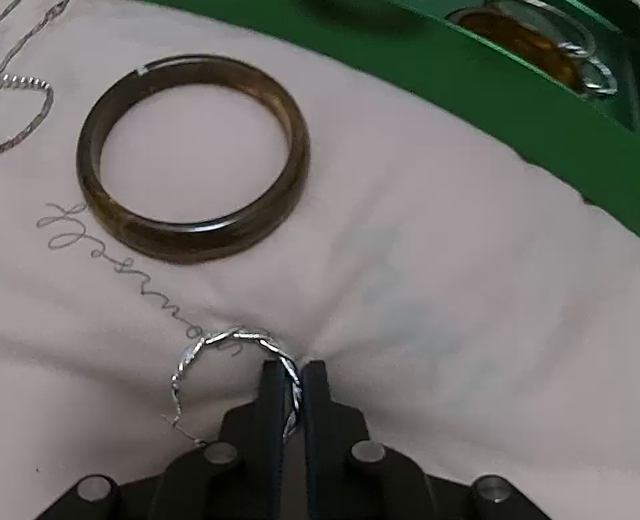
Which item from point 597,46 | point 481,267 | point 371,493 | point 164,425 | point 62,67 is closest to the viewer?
point 371,493

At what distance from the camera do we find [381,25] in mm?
123

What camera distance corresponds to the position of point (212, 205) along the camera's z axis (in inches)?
4.41

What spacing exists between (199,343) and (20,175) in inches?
3.52

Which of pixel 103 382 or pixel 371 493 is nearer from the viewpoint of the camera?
pixel 371 493

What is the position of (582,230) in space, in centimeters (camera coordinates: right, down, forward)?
(9.2, -1.1, 12.1)

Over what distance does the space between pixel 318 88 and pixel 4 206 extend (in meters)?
0.116

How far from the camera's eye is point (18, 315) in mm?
93

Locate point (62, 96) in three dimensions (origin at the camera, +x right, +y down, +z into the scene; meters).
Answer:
(-0.099, -0.064, 0.127)

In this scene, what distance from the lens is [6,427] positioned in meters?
0.081

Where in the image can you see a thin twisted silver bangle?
[226, 349]

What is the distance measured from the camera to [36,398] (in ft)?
0.280

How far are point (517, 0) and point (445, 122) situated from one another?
6.00 inches

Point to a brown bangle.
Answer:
(192, 156)

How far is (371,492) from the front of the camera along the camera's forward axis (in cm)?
6.6

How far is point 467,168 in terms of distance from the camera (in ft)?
0.415

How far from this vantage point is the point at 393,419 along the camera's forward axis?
0.304 feet

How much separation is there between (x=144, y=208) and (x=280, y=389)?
6.4cm
